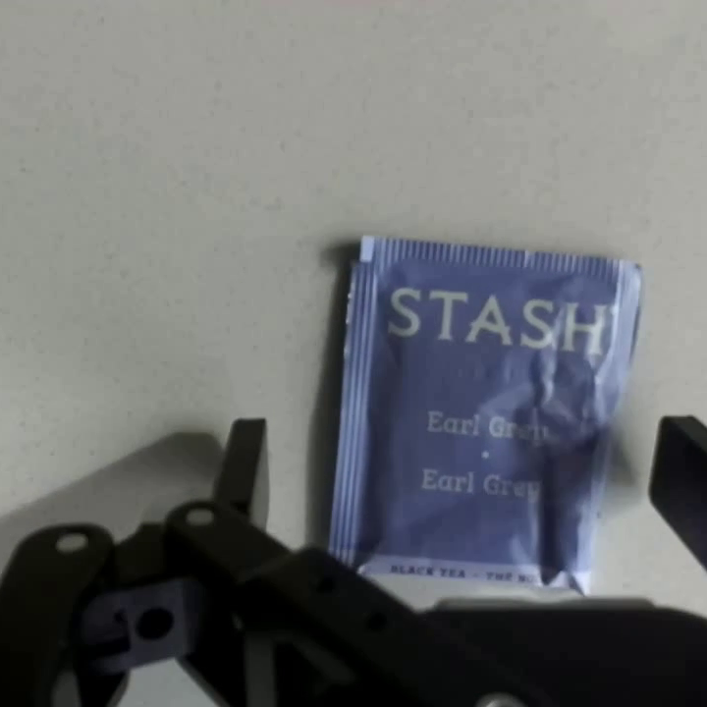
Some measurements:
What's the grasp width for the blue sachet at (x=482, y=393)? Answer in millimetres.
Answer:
Roughly 61 mm.
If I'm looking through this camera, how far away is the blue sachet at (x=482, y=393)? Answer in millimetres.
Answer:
Close to 161 mm.
